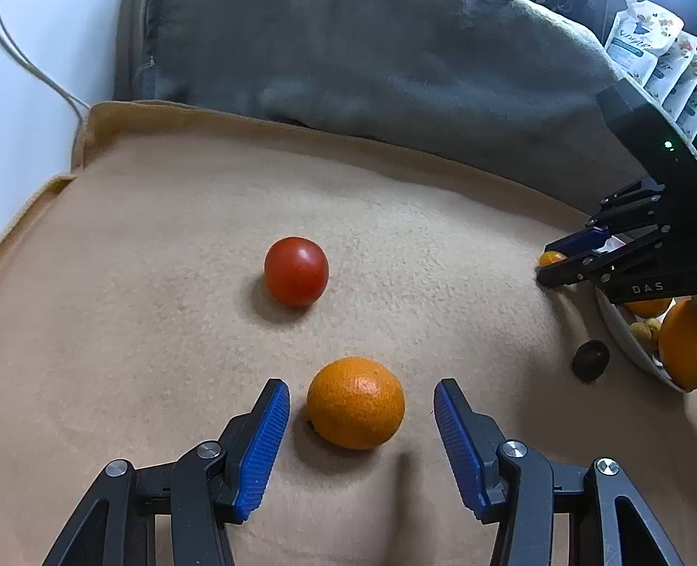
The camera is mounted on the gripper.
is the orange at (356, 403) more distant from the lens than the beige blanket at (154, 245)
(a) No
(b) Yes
a
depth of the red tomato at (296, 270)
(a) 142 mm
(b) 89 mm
a
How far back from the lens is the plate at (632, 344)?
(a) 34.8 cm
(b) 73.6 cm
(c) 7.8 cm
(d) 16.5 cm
d
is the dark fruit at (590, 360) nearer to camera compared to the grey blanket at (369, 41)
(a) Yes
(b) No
a
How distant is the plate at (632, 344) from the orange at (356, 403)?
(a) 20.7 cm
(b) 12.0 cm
a
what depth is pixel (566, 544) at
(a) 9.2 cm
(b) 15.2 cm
a
